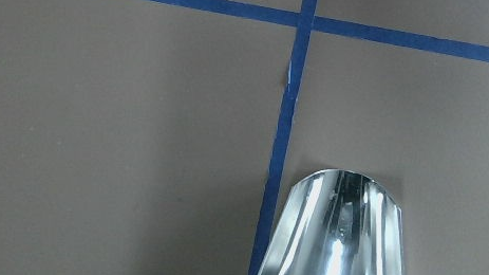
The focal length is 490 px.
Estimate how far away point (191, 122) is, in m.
0.344
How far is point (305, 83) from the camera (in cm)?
33.6
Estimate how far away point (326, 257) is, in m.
0.311
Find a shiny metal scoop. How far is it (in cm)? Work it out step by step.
Position in the image: (332, 232)
Edges: (265, 257), (401, 257)
Span in the image = 401 − 265 = 136 px
Real span ≈ 8.7 cm
Depth = focal length × real span / span in the image = 490 × 8.7 / 136 = 31.3 cm
